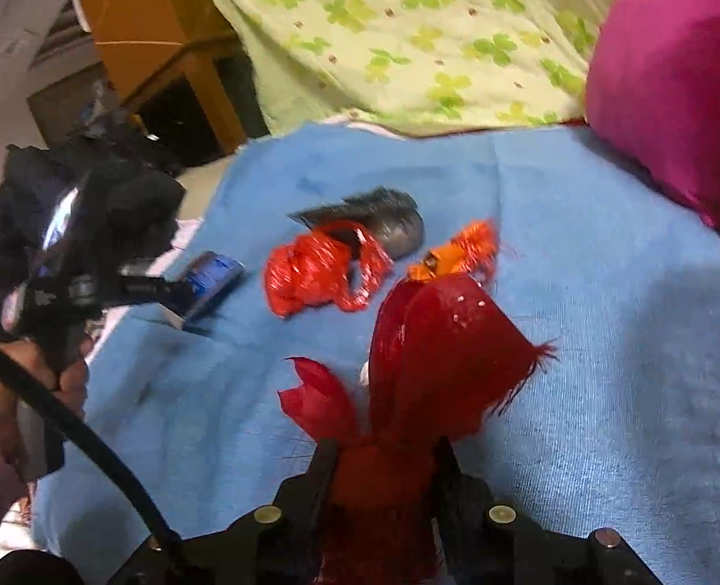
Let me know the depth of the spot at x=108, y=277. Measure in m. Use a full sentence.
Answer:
The z-distance from the camera to the spot at x=108, y=277 is 0.193 m.
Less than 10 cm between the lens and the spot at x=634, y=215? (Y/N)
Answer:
N.
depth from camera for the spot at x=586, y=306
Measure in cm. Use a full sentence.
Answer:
The distance from the camera to the spot at x=586, y=306 is 19.2 cm.
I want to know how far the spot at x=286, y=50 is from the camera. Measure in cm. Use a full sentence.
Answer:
The distance from the camera to the spot at x=286, y=50 is 75.9 cm.
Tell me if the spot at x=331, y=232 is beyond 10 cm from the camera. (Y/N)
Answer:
Y.
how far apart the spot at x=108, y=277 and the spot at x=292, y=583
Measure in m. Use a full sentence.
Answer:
The distance separating the spot at x=108, y=277 and the spot at x=292, y=583 is roughly 0.217 m.
